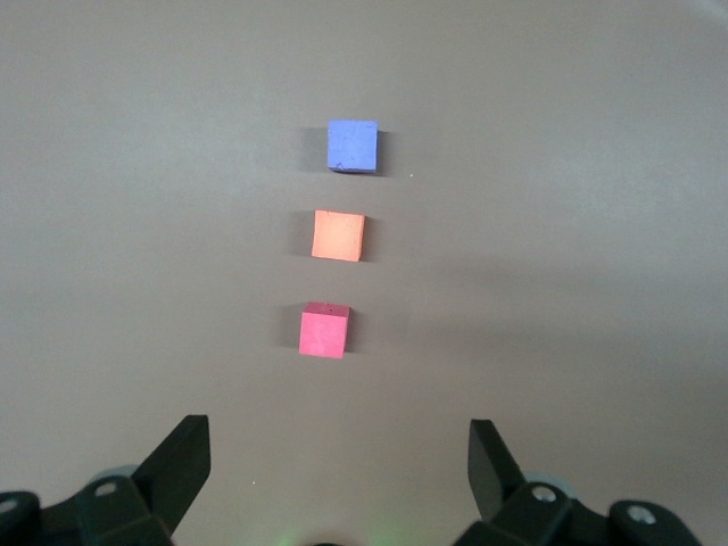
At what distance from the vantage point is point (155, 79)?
0.59m

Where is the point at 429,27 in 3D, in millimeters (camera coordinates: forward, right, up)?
(578, 82, 330)

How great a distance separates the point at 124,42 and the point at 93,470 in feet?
2.11

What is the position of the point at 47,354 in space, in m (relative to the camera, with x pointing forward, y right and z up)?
(0.663, -0.486, -0.116)

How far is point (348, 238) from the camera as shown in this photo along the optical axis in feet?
1.90

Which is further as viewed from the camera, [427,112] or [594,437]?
[594,437]

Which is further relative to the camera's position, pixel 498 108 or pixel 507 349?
pixel 507 349

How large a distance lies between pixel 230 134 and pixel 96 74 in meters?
0.20

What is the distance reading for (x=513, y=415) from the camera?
2.205 ft

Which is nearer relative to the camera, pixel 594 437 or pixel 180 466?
pixel 180 466

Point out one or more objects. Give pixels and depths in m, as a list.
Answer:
- pinkish-red cube (322, 332): 0.595 m
- purple-blue cube (354, 146): 0.553 m
- orange block (339, 236): 0.578 m

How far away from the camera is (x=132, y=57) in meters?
0.59

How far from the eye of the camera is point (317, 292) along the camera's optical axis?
2.114 feet

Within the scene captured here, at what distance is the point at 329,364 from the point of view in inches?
26.07

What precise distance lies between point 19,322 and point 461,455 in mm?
700

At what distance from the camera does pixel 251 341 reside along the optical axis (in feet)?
2.16

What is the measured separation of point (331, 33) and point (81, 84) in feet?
1.14

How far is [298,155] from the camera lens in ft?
2.00
